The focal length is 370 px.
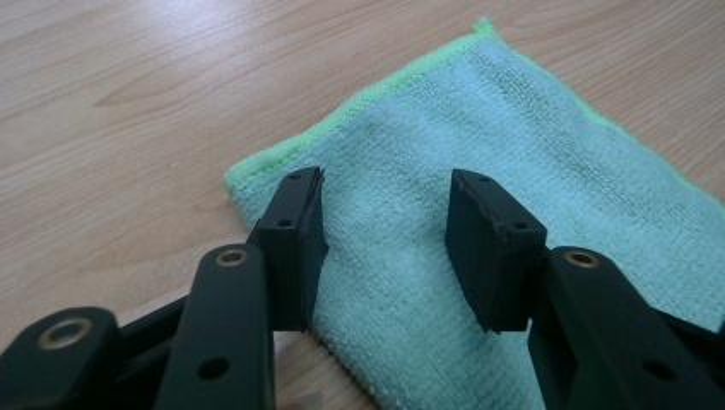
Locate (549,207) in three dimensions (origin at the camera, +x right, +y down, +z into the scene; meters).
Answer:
(0.052, 0.001, 0.104)

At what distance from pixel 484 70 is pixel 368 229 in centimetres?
7.5

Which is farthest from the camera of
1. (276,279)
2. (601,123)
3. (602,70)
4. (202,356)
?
(602,70)

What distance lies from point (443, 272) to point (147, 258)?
0.270 feet

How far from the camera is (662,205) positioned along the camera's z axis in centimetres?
10.7

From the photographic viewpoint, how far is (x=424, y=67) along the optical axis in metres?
0.13

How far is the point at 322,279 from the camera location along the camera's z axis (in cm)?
9.3

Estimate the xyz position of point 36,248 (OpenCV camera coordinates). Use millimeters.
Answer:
(-92, 12, 104)

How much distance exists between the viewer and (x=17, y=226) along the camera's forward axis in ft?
0.35

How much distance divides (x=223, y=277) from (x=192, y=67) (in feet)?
0.34

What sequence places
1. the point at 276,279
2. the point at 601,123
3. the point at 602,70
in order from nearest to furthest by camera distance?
the point at 276,279
the point at 601,123
the point at 602,70

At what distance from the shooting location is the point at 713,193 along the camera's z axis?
5.02 inches

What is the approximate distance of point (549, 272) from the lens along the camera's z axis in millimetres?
69

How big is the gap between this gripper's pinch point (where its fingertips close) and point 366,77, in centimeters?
5.4

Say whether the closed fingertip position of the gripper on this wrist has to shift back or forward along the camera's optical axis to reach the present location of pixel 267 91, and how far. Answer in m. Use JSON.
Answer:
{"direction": "forward", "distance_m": 0.026}

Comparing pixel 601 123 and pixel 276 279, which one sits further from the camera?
pixel 601 123

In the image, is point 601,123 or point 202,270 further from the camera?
point 601,123

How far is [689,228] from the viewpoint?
0.343ft

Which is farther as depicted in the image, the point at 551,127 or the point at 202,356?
the point at 551,127

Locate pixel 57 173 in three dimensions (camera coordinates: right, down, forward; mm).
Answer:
(-95, -10, 115)

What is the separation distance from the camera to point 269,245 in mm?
74

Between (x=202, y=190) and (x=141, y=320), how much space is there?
5.6 centimetres

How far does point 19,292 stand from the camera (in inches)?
3.90

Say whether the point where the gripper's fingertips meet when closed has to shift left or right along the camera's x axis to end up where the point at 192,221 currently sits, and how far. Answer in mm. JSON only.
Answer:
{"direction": "left", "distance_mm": 56}

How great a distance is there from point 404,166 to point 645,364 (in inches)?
2.73

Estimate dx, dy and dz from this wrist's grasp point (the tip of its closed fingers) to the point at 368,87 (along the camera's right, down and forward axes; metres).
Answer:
(-0.003, -0.035, 0.018)

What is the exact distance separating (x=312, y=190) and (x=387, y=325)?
36 millimetres
